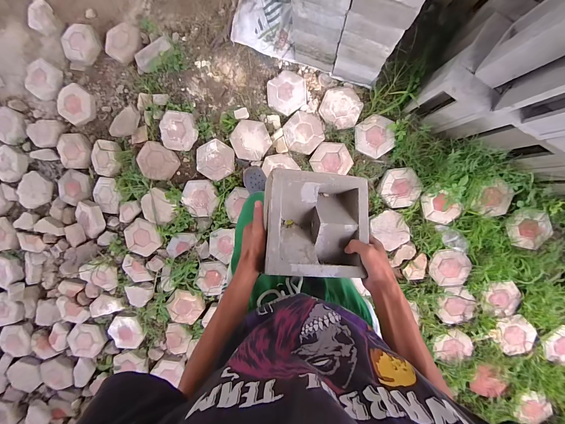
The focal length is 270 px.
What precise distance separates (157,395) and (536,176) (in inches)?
61.57

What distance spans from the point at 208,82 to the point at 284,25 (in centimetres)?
48.4

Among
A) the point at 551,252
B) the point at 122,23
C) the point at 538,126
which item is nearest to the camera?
the point at 538,126

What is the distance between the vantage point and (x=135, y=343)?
1539 mm

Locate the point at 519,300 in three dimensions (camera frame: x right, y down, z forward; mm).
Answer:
(1218, 454, 1361)

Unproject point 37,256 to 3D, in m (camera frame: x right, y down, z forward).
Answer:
(-1.425, 0.259, 1.540)

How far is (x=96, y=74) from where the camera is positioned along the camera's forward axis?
1507 mm

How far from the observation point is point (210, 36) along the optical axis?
137.1 centimetres

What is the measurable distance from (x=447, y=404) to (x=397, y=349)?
7.78 inches

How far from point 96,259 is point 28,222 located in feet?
1.73

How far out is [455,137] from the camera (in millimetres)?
1205

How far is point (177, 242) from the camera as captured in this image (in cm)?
148.1

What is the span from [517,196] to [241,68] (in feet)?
4.95

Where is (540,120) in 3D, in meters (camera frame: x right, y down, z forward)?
(0.868, -0.307, 0.892)

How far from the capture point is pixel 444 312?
140.0 centimetres

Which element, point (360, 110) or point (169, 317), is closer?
point (360, 110)

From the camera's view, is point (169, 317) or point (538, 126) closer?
point (538, 126)

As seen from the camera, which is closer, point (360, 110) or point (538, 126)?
point (538, 126)

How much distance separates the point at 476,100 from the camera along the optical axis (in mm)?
969

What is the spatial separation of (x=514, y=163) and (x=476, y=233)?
360 mm

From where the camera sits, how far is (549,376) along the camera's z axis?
1343 mm

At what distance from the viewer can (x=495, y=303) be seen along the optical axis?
1.37 m

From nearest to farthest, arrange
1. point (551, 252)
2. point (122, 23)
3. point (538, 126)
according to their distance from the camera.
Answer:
1. point (538, 126)
2. point (551, 252)
3. point (122, 23)
